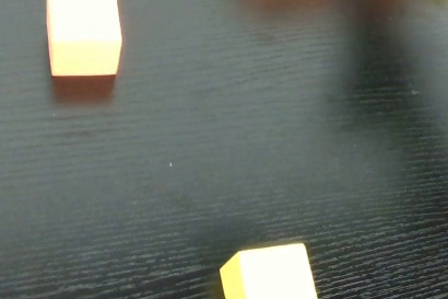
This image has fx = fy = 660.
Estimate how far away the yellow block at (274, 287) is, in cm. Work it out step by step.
True size ~ 4.6 cm
Edge pixels: (225, 297), (312, 280)
Size in the image = sqrt((312 - 225)**2 + (297 - 280)**2) = 89 px
Depth = focal length * true size / size in the image = 660 * 4.6 / 89 = 34.1 cm
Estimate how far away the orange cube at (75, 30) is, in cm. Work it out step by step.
True size ~ 3.8 cm
Edge pixels: (47, 30), (120, 30)
Size in the image = 120 - 47 = 73 px
Depth = focal length * true size / size in the image = 660 * 3.8 / 73 = 34.4 cm
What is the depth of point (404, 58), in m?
0.453
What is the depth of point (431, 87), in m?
0.447
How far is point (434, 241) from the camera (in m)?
0.394
